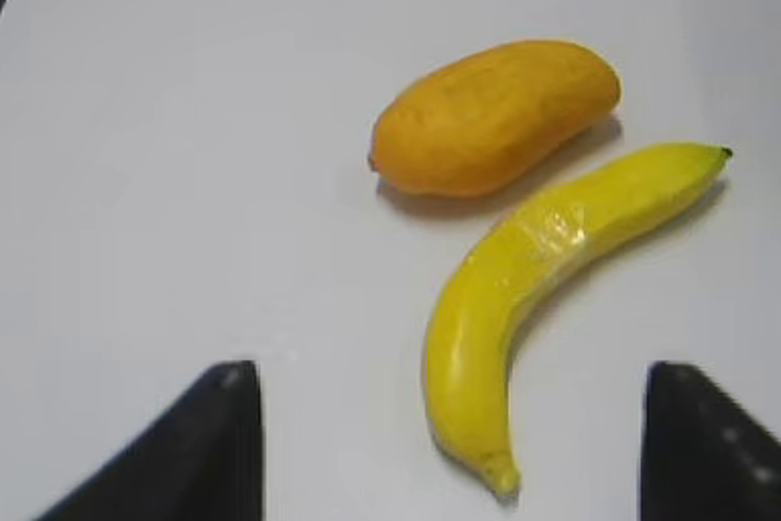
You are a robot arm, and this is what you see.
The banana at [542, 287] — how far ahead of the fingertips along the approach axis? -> 25.3cm
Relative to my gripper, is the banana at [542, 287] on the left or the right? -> right
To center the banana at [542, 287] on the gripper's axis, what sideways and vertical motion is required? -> 3.9cm to the right / 11.0cm down
